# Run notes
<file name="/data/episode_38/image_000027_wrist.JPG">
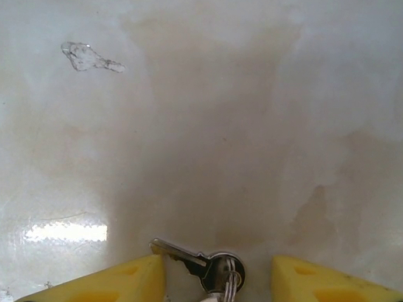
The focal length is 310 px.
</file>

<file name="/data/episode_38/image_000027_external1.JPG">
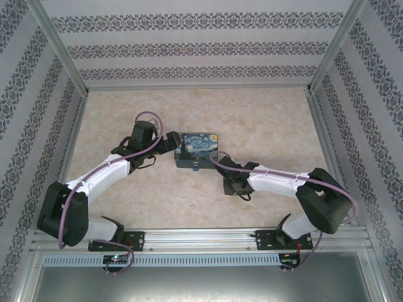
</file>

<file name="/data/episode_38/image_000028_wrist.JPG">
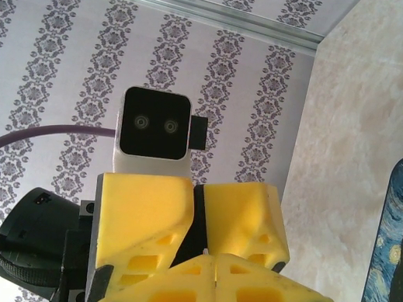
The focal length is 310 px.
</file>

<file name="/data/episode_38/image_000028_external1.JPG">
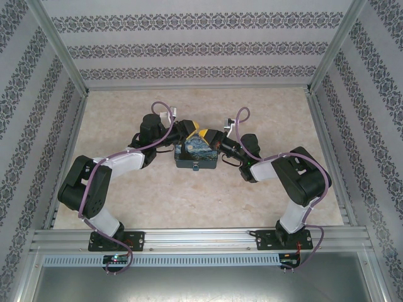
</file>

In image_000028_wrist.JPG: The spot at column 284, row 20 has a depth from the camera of 71.3 centimetres.
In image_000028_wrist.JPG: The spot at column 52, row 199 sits 23.0 centimetres from the camera.
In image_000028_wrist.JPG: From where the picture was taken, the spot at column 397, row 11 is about 38.3 centimetres away.
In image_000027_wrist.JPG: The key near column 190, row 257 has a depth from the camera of 9.1 centimetres.
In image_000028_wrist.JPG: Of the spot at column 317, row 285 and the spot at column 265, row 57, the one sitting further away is the spot at column 265, row 57.
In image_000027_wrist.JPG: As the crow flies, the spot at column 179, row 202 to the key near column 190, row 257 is 1.8 centimetres.
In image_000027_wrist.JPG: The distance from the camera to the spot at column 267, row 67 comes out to 8.0 centimetres.
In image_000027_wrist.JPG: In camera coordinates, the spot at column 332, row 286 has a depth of 6.9 centimetres.
